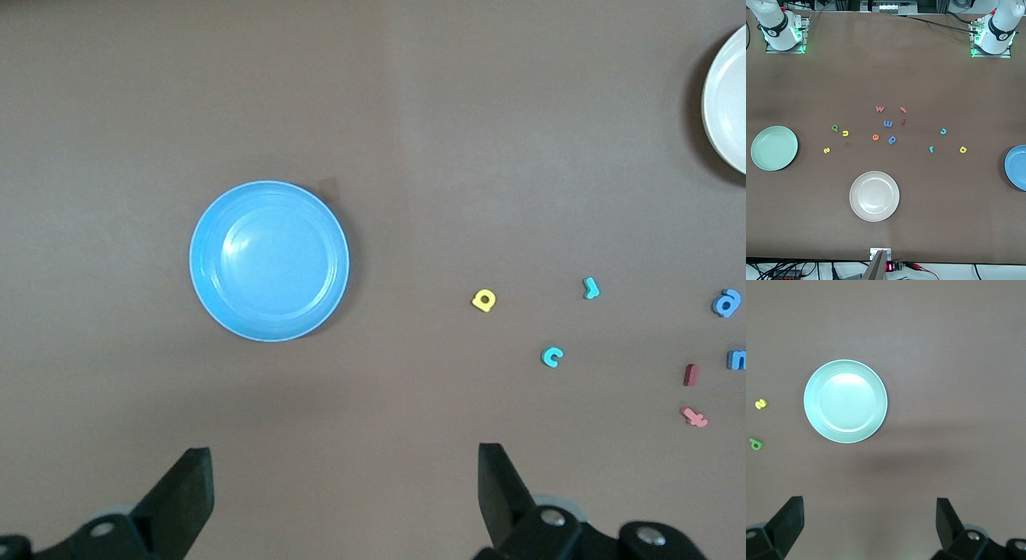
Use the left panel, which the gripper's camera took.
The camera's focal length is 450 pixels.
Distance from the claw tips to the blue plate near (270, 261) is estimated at 440 mm.
